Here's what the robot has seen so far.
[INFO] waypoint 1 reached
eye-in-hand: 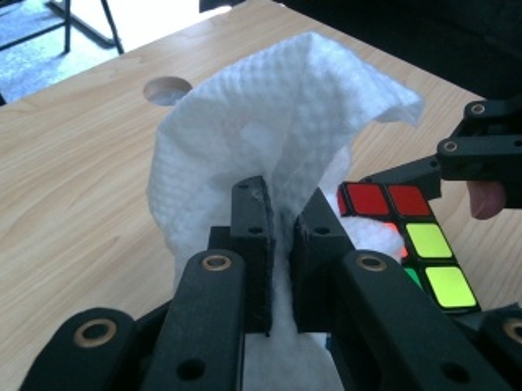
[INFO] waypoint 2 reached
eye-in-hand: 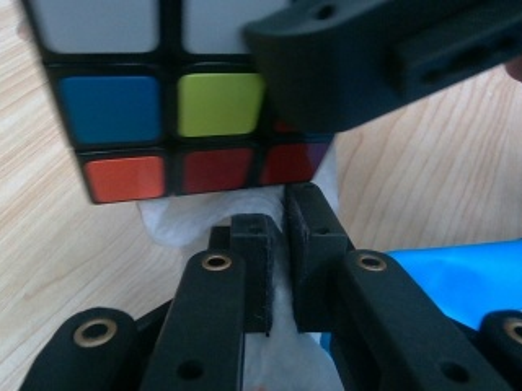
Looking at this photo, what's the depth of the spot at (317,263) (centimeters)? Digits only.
8.9
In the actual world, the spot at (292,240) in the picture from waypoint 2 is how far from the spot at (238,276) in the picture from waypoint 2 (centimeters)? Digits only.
2.7
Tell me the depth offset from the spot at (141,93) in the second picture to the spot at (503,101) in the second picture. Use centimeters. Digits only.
22.1
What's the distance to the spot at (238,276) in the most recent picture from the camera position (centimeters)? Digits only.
7.9
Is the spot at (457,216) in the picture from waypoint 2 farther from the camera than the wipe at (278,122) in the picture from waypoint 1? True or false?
true
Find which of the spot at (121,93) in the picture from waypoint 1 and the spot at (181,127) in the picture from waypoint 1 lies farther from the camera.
spot at (121,93) in the picture from waypoint 1
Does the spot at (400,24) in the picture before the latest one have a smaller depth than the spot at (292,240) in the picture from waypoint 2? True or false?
false
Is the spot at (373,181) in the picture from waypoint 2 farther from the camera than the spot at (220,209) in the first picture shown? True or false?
true
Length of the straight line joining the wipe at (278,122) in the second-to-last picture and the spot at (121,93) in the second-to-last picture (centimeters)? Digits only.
29.9
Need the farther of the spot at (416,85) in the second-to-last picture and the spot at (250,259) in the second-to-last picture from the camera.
spot at (416,85) in the second-to-last picture
